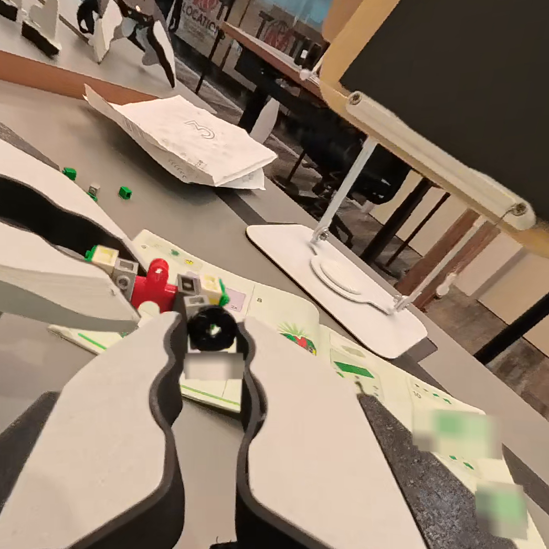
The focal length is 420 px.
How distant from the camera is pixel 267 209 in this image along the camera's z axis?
62.4 cm

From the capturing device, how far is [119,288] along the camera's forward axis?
0.144m

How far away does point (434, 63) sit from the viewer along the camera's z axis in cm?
47.3

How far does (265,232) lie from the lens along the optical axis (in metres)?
0.540

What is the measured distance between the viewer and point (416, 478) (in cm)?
7.4

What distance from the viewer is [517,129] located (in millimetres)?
434

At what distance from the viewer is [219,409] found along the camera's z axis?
0.858 feet

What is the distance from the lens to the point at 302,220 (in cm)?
67.0

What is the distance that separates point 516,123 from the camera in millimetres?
436
